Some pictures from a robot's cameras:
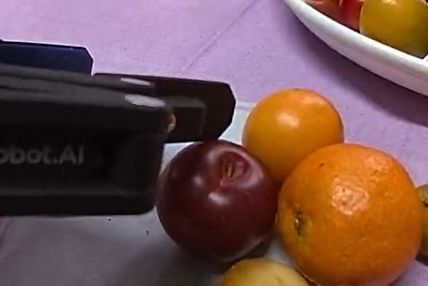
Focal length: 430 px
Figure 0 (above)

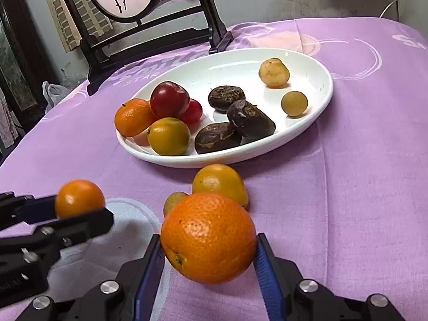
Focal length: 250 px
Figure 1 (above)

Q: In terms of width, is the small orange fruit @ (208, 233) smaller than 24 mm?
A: No.
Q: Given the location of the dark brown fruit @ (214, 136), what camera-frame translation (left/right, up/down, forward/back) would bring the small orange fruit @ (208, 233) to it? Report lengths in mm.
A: 4 mm to the right, 58 mm up and 102 mm forward.
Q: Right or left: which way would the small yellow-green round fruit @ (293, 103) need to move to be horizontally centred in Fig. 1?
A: Left.
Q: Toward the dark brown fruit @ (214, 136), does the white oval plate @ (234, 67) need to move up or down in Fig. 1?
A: Down.
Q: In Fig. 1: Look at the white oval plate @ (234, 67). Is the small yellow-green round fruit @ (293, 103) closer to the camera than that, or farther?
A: Closer.
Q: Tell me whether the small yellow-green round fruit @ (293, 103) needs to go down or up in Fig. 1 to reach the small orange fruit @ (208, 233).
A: Down.
